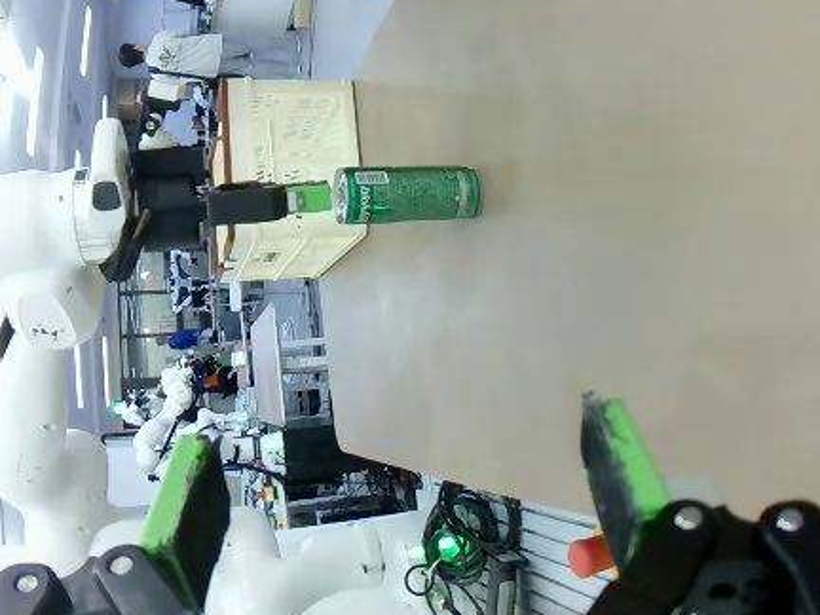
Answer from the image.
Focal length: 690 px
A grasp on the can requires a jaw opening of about 4.9 centimeters.
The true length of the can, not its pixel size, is 13.9 centimeters.
